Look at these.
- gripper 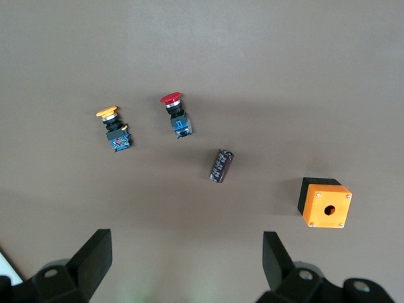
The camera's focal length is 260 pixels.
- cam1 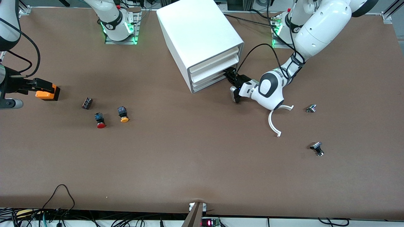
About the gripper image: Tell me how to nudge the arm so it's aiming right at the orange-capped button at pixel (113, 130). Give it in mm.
Left 159 millimetres, then up 48 millimetres.
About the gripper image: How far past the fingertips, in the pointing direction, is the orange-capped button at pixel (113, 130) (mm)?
Roughly 325 millimetres.
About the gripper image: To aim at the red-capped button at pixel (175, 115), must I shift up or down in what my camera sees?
Up.
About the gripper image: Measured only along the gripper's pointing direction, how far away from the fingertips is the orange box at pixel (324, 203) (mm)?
Roughly 312 millimetres.
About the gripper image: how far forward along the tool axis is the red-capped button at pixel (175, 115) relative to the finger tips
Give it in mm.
Roughly 317 millimetres.
